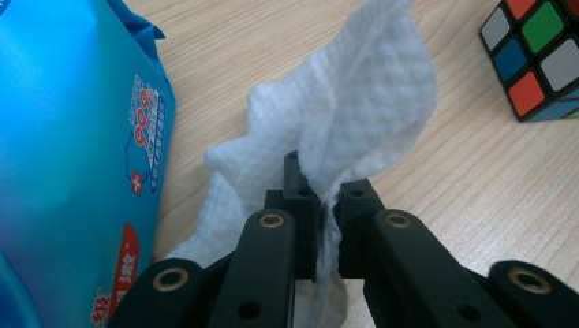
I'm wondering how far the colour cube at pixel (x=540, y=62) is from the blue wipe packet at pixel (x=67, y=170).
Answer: About 166 mm.
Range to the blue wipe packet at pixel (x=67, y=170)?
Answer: Estimated at 65 mm.
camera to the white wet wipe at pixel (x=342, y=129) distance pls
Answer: Its depth is about 76 mm.
